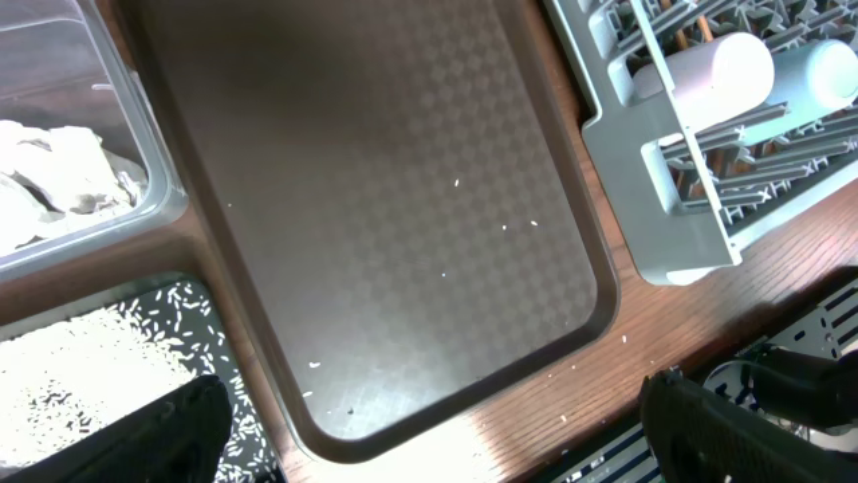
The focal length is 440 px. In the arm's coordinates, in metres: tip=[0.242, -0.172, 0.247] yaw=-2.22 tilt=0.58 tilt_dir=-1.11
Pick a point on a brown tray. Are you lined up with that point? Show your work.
Brown tray: pixel (358, 118)
Going straight down, the gripper lands at: (338, 303)
Offset right in the picture ≈ 0.012 m
Offset up in the picture ≈ 0.146 m
Picture right, in the arm's axes = (cos(yaw), sin(yaw)) = (cos(-2.22), sin(-2.22)) = (-0.605, -0.797)
Picture up, in the arm's axes = (-sin(yaw), cos(yaw)) = (0.797, -0.605)
Move = offset right × picture right + offset up × picture up = 0.012 × (-0.605, -0.797) + 0.146 × (0.797, -0.605) = (0.109, -0.098) m
Goal = tip + move = (0.242, -0.172) + (0.109, -0.098) = (0.351, -0.270) m
Distance to move = √(0.109² + (-0.098)²) = 0.147 m
Lined up (within 0.02 m)? 0.147 ≥ 0.02, so no
